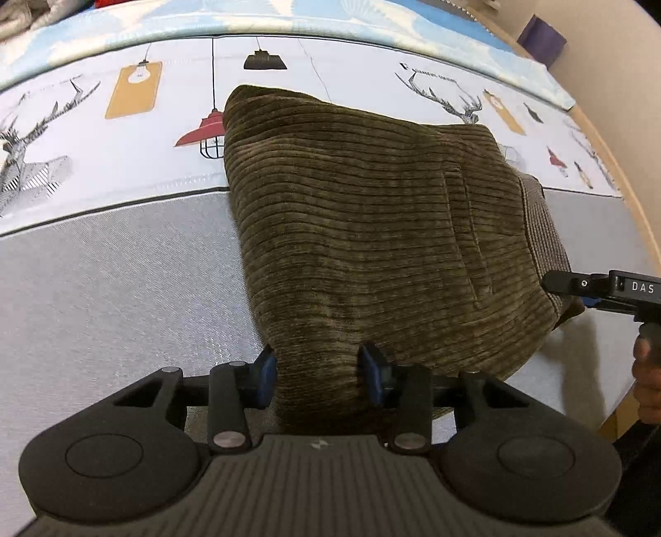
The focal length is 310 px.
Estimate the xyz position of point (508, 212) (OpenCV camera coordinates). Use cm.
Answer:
(15.4, -5.3, 21.7)

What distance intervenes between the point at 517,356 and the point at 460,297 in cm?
6.7

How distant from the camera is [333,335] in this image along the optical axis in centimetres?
15.2

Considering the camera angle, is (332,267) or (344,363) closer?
(344,363)

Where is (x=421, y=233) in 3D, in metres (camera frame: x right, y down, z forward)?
(0.067, -0.029, 0.198)

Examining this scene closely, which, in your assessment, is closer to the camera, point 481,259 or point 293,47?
point 481,259

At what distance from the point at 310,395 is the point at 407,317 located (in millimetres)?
73

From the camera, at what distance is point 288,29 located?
387 millimetres

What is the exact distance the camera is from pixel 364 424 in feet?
0.470

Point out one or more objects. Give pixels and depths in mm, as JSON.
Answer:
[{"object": "pants", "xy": [372, 231], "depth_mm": 188}]

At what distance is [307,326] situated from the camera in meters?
0.149

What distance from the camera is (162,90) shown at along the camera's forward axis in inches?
10.94

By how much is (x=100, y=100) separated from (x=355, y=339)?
1.273ft

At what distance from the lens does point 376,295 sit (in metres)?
0.174

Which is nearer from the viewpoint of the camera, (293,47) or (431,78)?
(293,47)

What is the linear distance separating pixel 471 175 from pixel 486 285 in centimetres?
8.7

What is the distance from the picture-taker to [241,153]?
18.0 centimetres

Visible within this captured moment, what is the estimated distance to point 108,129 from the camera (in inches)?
9.49
